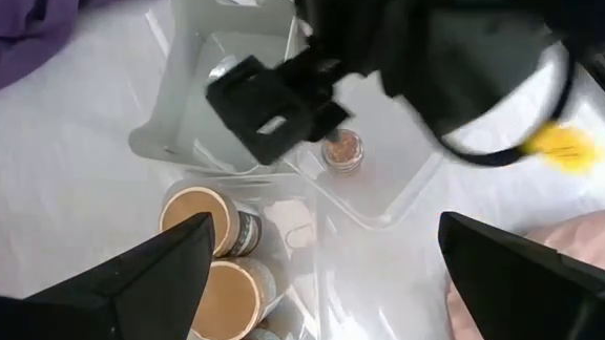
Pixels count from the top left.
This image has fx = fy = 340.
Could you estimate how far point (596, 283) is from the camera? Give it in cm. That's 6.2cm.
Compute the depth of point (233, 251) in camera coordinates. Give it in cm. About 28.0cm.
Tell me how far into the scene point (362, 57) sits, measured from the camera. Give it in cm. It's 16.2cm away.
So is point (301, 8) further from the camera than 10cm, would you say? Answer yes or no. Yes.
